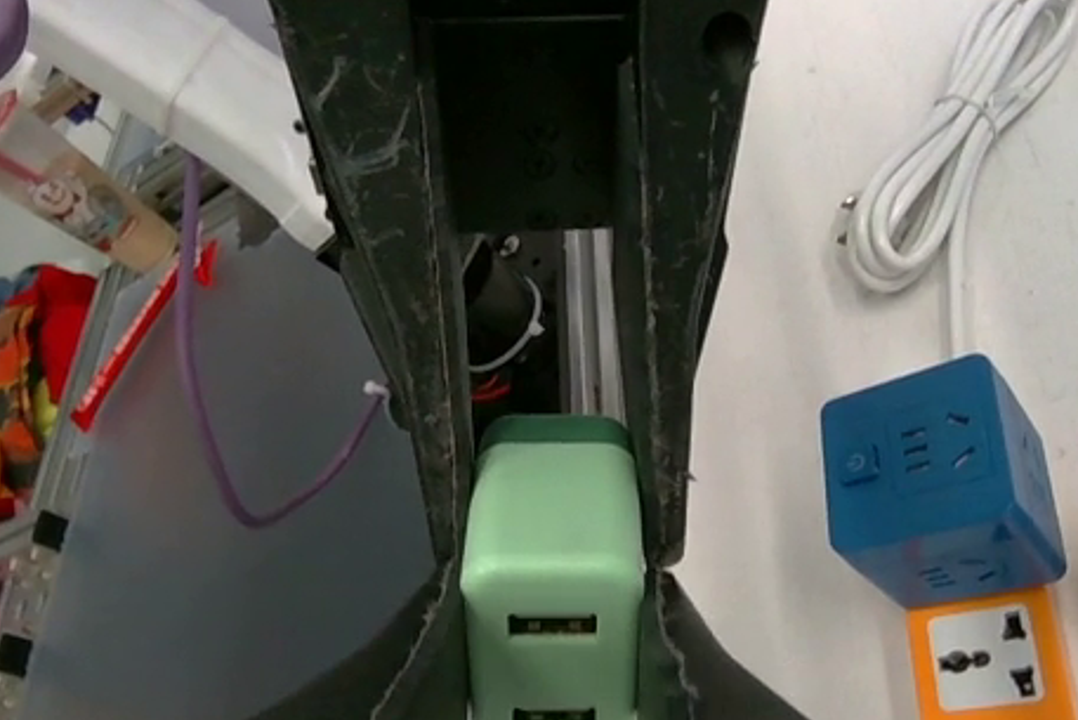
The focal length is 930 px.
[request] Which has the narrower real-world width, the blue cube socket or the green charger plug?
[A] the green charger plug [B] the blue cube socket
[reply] [A] the green charger plug
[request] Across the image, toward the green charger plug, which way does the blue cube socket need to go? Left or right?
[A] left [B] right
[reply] [A] left
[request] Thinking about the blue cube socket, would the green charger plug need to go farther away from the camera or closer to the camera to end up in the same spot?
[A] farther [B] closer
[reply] [A] farther
